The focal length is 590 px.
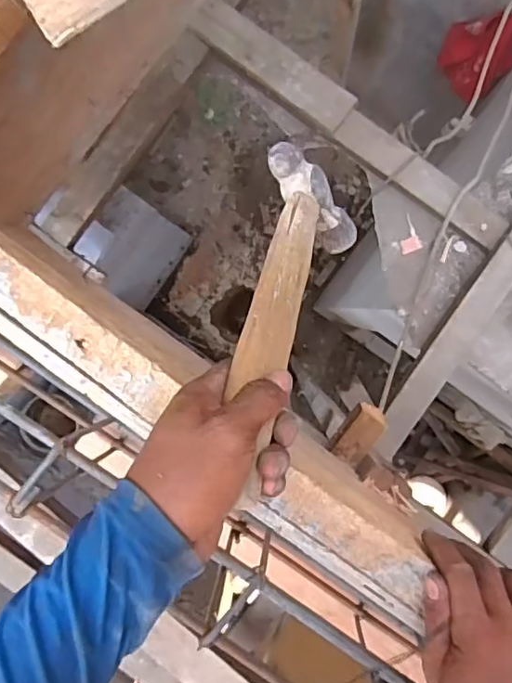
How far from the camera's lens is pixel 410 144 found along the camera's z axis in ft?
3.435

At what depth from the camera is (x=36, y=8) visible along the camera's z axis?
37.2 centimetres

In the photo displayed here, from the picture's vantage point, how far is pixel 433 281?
3.458 ft

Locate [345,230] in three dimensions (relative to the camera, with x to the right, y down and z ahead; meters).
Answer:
(0.078, -0.096, 0.502)

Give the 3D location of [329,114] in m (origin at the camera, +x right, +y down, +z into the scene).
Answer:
(0.128, -0.395, 1.001)

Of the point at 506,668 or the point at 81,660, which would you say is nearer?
the point at 81,660

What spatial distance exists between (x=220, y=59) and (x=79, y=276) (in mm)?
561

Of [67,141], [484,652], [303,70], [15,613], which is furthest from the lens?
[303,70]

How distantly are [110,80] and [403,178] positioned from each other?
56.7cm

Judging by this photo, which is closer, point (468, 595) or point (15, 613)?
point (15, 613)

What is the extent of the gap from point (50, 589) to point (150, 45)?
60.1 cm

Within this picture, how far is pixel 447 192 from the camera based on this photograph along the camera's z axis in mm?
1007

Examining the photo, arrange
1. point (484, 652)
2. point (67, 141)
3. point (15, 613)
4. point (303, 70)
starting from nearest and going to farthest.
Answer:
1. point (15, 613)
2. point (484, 652)
3. point (67, 141)
4. point (303, 70)

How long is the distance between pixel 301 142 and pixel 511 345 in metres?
0.544

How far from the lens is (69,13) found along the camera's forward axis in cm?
37.1

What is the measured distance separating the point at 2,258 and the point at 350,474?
45.1 centimetres

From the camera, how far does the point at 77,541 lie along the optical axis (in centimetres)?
28.4

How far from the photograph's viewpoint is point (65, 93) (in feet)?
1.973

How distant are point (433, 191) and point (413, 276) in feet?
0.502

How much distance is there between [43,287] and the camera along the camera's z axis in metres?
0.419

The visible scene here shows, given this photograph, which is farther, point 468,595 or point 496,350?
point 496,350

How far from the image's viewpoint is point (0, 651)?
27.0 centimetres

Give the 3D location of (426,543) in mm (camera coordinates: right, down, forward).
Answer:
(127, 149, 433)
